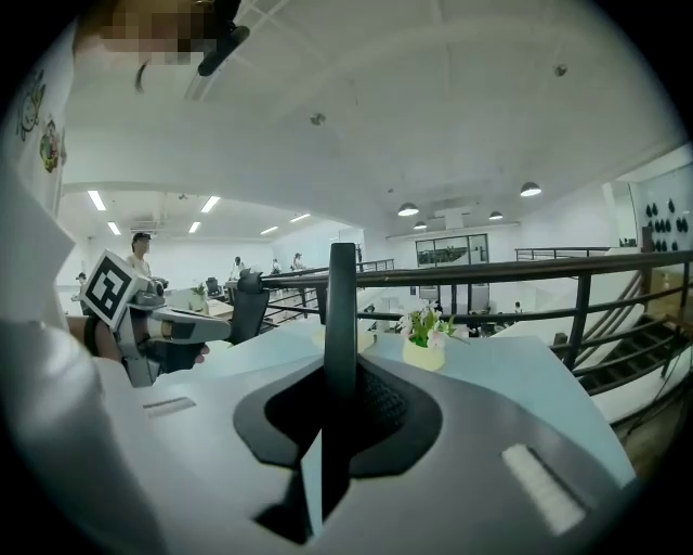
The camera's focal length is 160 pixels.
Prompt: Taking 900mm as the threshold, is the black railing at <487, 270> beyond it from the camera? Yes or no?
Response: No

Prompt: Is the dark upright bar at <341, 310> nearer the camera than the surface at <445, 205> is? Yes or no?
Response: Yes

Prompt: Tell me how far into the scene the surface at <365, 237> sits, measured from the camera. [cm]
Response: 492.7

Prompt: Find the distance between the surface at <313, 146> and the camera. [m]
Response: 2.409

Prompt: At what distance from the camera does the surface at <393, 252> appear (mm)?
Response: 6058

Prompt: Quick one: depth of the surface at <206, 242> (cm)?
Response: 423.5

